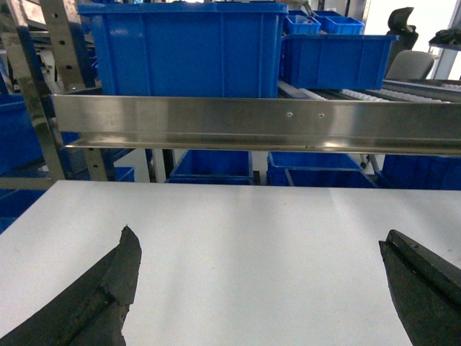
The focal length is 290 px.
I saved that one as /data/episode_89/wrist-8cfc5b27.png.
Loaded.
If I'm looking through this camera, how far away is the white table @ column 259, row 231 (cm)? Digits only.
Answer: 49.2
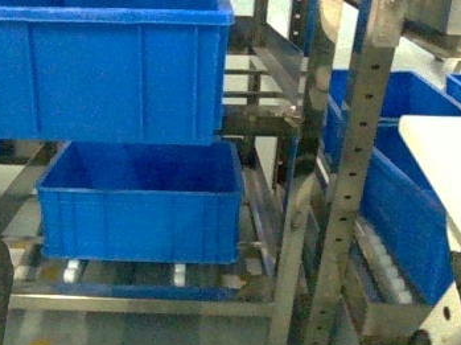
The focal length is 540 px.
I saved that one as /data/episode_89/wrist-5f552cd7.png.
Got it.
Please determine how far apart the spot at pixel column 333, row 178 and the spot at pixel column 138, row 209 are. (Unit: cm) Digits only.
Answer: 39.6
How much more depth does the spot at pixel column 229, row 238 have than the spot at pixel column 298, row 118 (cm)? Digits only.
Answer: 28.7
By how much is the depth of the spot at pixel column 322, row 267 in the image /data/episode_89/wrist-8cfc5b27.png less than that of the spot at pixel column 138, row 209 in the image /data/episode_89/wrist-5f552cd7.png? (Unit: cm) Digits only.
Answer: 66.5
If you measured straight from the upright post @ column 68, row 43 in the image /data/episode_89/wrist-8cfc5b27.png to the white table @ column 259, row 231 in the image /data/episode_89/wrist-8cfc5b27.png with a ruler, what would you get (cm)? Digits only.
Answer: 54.9
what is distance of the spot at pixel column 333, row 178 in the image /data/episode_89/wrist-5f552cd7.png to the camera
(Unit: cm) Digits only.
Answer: 97.1
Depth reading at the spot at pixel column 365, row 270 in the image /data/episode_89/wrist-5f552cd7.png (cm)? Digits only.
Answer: 103.6
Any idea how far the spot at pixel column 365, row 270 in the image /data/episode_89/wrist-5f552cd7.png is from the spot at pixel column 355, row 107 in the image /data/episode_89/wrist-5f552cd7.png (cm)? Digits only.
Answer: 33.6
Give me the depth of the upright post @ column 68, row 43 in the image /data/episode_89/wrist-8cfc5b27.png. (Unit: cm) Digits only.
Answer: 60.2
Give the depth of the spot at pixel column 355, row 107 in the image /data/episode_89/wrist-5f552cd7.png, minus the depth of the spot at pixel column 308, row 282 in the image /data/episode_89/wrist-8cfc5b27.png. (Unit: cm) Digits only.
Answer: 47.0
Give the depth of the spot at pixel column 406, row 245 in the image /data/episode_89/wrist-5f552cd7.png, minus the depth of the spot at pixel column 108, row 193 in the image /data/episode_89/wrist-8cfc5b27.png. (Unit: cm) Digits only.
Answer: 45.9
